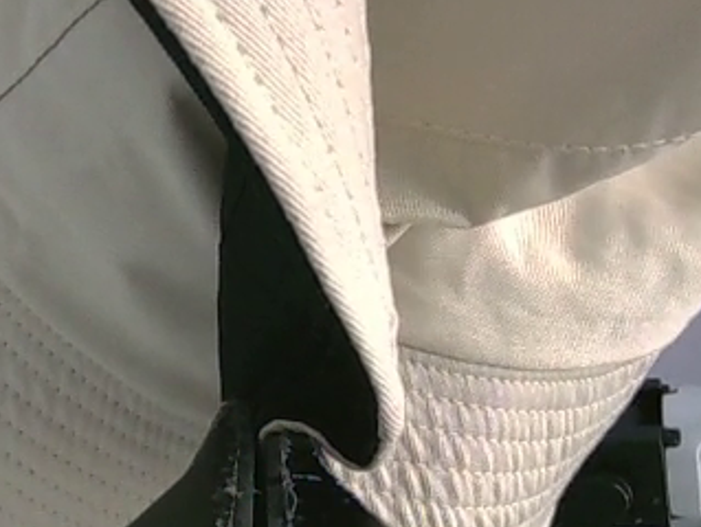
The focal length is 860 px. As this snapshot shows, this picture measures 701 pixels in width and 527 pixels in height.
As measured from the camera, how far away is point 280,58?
10.4cm

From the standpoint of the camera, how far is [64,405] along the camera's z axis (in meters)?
0.19

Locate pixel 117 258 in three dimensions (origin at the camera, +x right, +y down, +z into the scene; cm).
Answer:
(-4.9, -0.1, 17.6)

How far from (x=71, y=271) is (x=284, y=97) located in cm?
9.4

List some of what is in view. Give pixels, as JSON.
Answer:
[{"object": "brim", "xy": [328, 277]}]

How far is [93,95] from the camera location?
0.17m

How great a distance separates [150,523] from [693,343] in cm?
81.6

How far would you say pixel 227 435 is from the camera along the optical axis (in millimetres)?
121

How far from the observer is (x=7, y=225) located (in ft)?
0.59

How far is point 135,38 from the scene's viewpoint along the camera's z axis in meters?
0.16

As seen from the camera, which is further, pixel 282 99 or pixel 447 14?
pixel 447 14

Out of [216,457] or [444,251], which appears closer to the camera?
[216,457]

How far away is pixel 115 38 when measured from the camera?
164 mm

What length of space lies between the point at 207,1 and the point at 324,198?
28 mm

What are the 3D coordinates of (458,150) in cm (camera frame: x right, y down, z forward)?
(2.0, -2.2, 16.9)

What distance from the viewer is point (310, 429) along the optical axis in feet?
0.41

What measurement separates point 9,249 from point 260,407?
83mm
